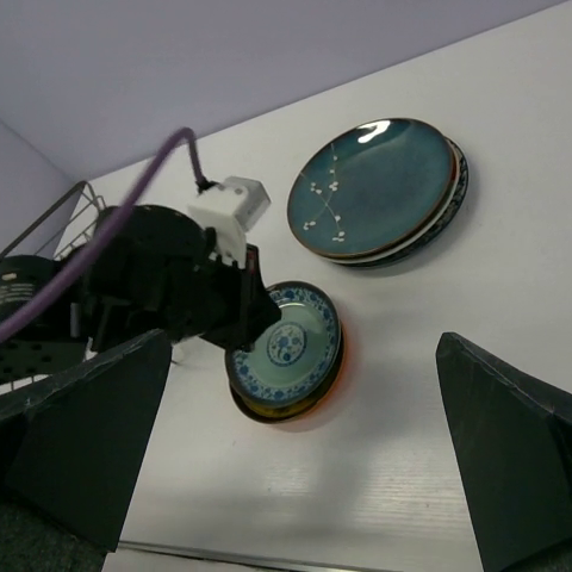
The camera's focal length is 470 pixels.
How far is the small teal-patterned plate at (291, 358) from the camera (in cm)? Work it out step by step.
Actual span ≈ 14.4 cm
Opposite edges: (252, 401), (322, 293)
Apparent span = sqrt((322 - 252)^2 + (401 - 293)^2) = 129 px
Distance from the camera = focal length * actual span / apparent span = 470 * 14.4 / 129 = 52.5 cm
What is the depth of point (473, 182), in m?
0.56
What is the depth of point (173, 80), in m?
0.83
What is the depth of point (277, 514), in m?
0.47
